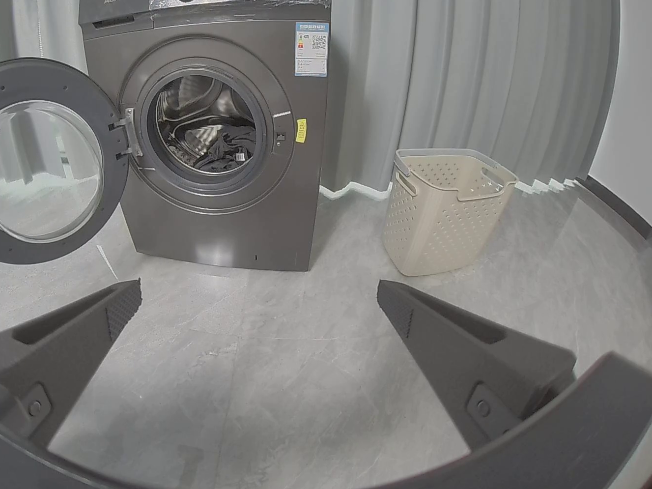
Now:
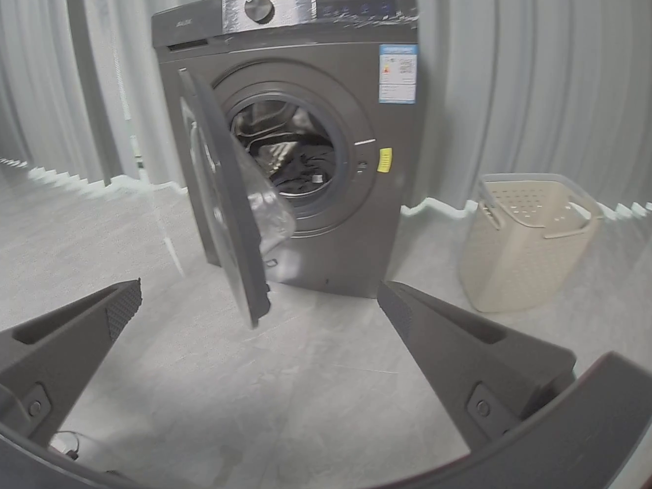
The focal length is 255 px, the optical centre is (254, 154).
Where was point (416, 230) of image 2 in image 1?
[340, 209]
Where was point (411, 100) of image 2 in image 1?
[323, 73]
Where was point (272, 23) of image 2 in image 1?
[196, 0]
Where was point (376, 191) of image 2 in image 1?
[294, 161]
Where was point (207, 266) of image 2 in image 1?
[136, 255]
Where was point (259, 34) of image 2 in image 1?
[183, 10]
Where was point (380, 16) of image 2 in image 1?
out of view
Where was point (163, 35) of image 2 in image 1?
[90, 12]
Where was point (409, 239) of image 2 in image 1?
[334, 217]
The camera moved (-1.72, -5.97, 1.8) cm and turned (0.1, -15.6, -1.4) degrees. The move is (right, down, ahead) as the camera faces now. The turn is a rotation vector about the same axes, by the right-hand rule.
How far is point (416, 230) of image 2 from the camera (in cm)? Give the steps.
Same point in image 1: (340, 209)
Lens distortion: too large to triangulate
Depth by eye ≈ 92.6 cm
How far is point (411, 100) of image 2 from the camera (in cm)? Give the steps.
Same point in image 1: (323, 73)
Lens distortion: too large to triangulate
Depth by eye ≈ 43.3 cm
